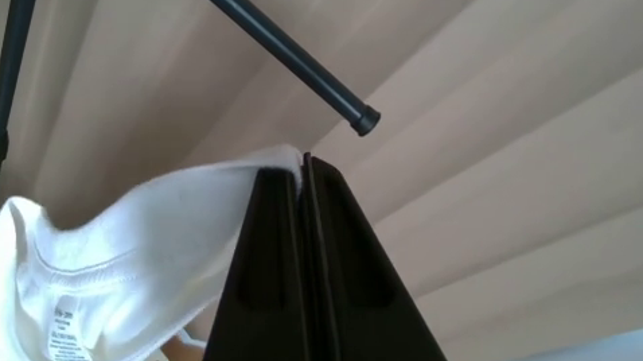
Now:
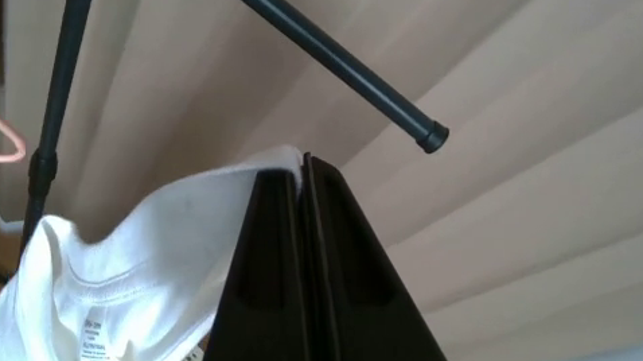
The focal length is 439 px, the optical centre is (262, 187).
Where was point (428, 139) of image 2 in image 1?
[360, 122]
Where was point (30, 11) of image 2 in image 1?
out of view
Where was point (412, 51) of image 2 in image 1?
[365, 50]
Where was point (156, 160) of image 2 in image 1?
[118, 151]
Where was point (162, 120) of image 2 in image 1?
[123, 110]
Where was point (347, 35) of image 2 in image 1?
[304, 31]
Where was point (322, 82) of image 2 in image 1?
[280, 77]
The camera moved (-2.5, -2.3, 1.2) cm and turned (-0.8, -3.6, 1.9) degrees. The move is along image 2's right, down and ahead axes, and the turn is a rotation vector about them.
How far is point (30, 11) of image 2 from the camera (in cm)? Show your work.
In image 1: out of view, so can't triangulate
Depth ≈ 71.7 cm
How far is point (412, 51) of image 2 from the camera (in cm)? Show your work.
In image 1: (365, 50)
Lens distortion: small
Corrected for the turn = (365, 50) rotated by (0.8, 3.6, -1.9) degrees = (390, 37)
Parallax in x = 390 - 412 = -22 px
Pixels from centre = 390 - 262 = 128 px
Depth = (focal length × move right - pixels from centre × move ahead) / parallax = (439 × (-2.5) - 128 × 1.2) / (-22) = (-1097.5 - 153.6) / (-22) = -1251.1 / (-22) = 56.9 cm
